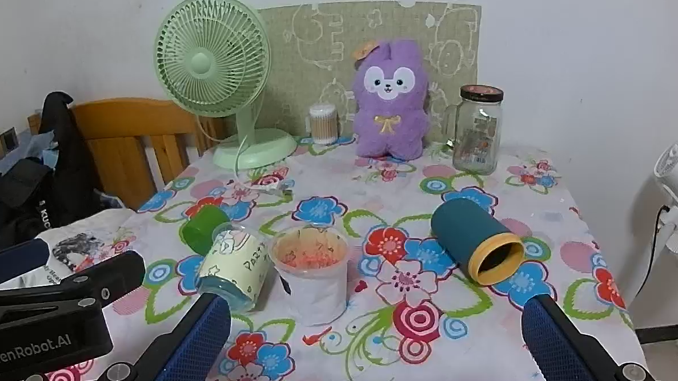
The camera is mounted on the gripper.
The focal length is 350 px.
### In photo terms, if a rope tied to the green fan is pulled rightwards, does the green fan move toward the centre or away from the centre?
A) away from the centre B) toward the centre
B) toward the centre

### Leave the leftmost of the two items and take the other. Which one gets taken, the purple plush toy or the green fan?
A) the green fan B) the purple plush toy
B) the purple plush toy

